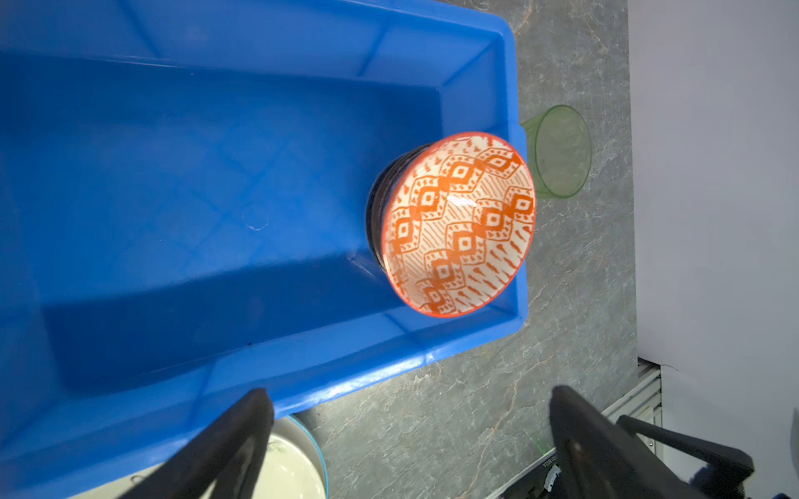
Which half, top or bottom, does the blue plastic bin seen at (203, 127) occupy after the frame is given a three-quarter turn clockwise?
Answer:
bottom
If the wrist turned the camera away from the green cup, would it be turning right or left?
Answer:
left
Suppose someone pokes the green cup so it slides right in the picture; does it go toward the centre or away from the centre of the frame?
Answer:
away from the centre
